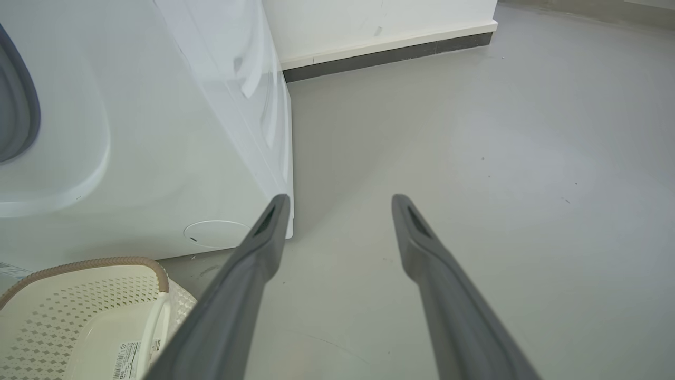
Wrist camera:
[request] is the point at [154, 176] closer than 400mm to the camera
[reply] Yes.
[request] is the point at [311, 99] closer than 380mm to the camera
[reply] No.
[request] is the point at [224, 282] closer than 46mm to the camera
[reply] No.
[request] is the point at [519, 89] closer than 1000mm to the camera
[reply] Yes.
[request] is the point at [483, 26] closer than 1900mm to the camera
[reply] Yes.
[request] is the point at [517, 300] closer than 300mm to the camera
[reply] No.
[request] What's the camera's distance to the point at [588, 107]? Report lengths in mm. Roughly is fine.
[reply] 656mm.
